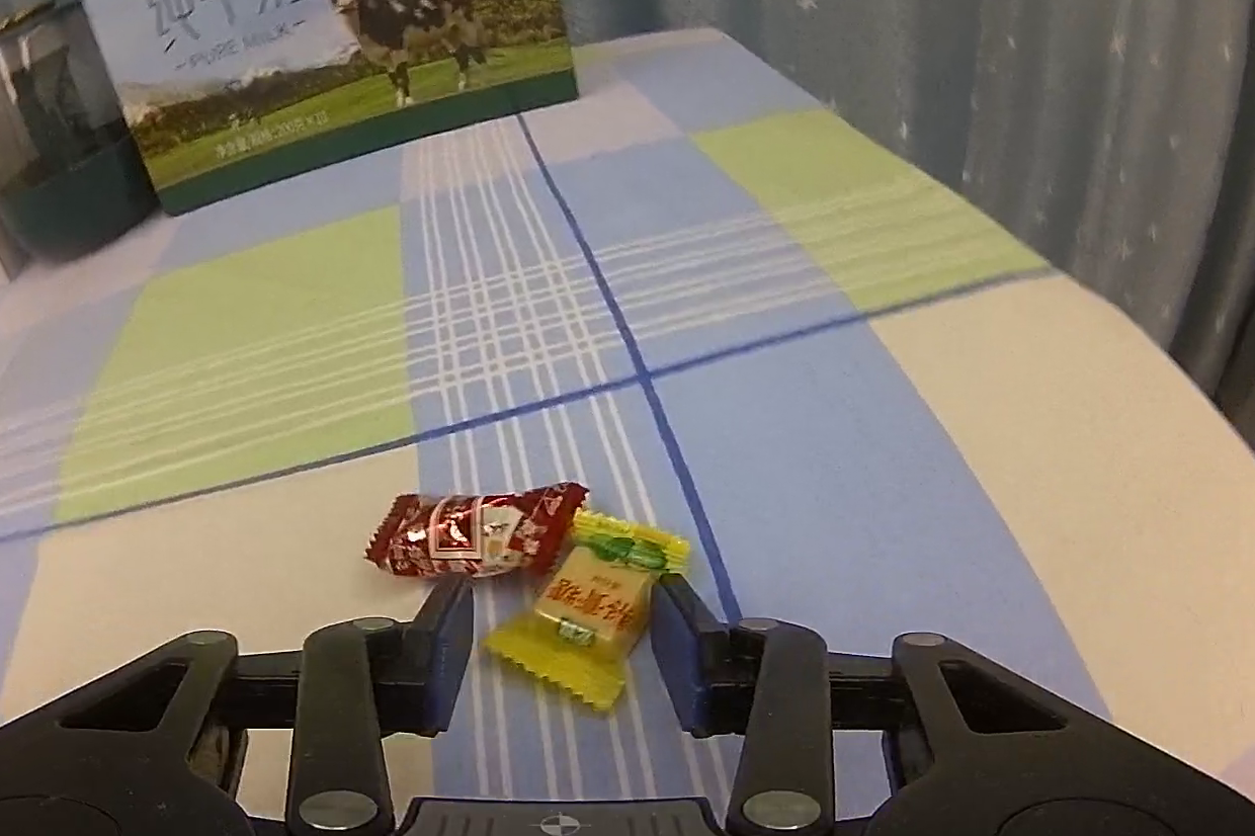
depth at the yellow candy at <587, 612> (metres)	0.167
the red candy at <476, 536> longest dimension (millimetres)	52
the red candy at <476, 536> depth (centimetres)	18.2
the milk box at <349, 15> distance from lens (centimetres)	38.1
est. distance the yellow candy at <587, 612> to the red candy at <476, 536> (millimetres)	34
